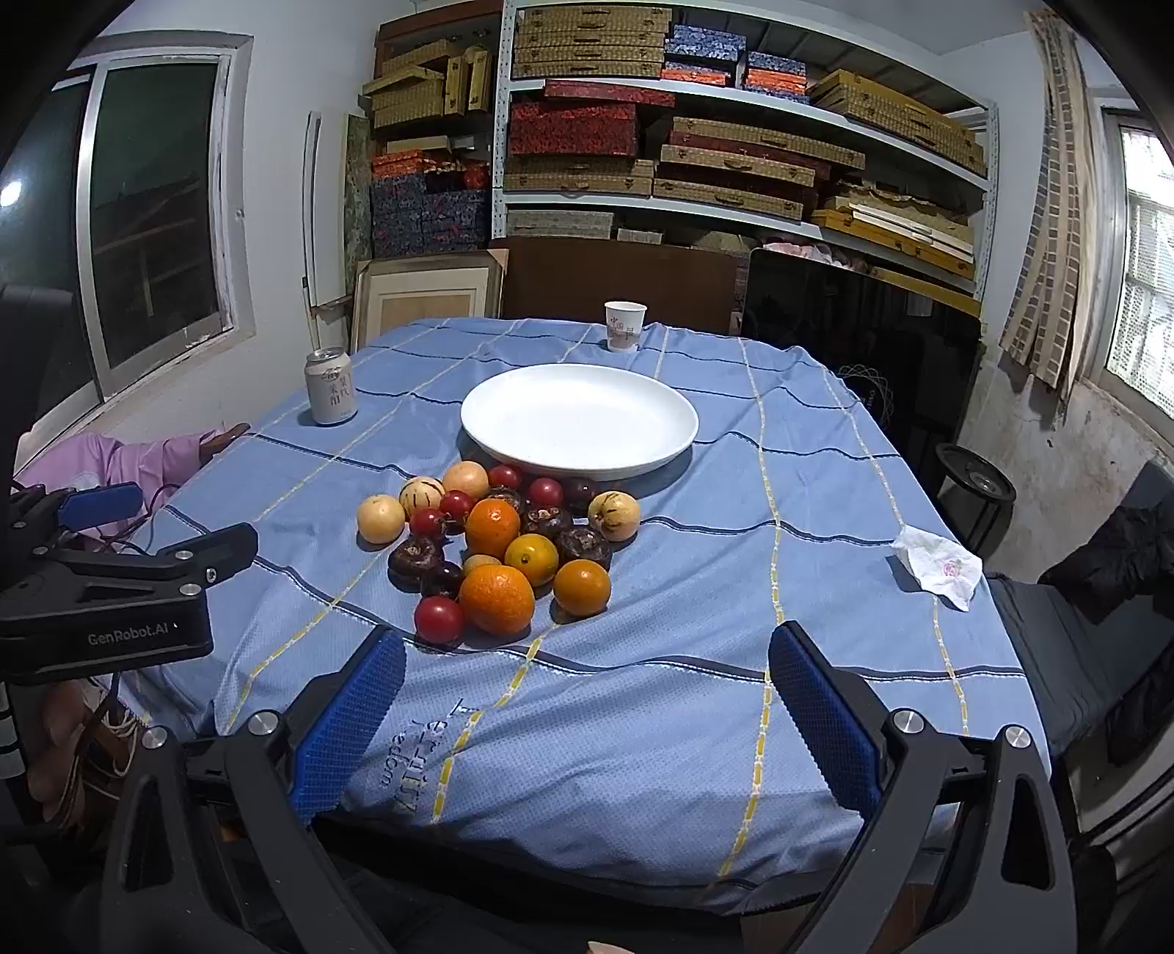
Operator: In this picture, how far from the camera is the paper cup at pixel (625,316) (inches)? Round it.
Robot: From the viewpoint of this photo, the paper cup at pixel (625,316) is 28 in away.
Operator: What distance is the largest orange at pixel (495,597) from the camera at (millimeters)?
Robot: Measured from the camera, the largest orange at pixel (495,597) is 261 mm away.
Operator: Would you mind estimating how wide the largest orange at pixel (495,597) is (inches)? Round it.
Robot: The largest orange at pixel (495,597) measures 2 in across.
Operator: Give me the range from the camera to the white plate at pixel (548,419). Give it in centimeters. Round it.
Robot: The distance between the lens and the white plate at pixel (548,419) is 52 cm.
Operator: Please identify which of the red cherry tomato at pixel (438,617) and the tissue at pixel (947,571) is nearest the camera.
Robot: Comparing how far the red cherry tomato at pixel (438,617) and the tissue at pixel (947,571) are from the camera, the nearer is the red cherry tomato.
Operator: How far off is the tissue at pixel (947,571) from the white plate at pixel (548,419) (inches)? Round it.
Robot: distance from the white plate at pixel (548,419) to the tissue at pixel (947,571) is roughly 18 in
